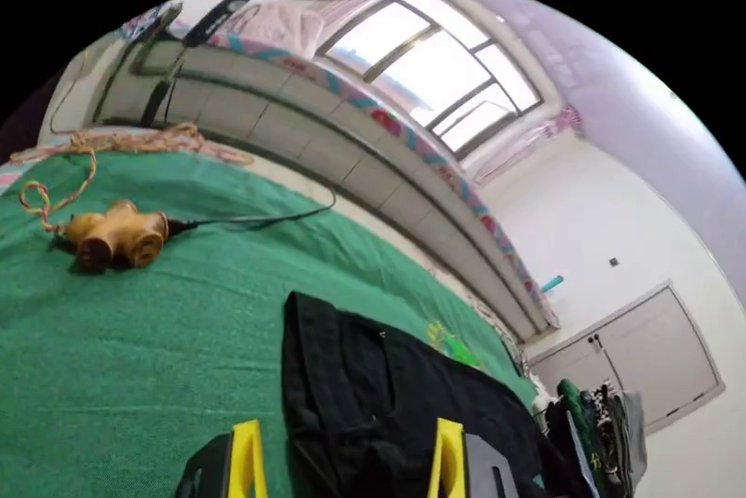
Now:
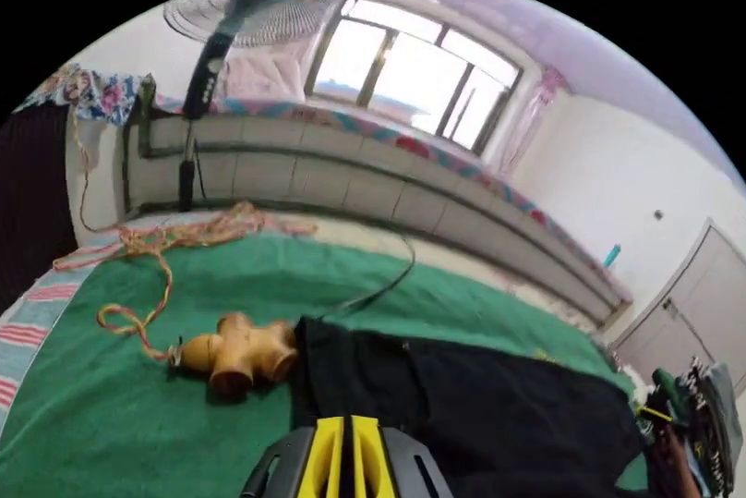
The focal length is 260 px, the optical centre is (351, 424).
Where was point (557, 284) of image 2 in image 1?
[488, 291]
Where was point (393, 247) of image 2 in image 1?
[318, 194]
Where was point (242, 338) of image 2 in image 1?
[119, 217]
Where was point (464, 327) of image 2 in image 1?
[361, 275]
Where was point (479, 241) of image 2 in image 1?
[422, 230]
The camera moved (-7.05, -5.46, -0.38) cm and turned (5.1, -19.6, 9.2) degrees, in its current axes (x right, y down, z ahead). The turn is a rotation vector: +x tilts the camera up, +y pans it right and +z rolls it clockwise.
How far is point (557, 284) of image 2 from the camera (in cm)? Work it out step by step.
In image 1: (488, 291)
Lens distortion: too large to triangulate
Estimated depth ≈ 116.0 cm
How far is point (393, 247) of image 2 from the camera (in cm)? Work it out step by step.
In image 1: (318, 194)
Lens distortion: too large to triangulate
Estimated depth ≈ 46.4 cm
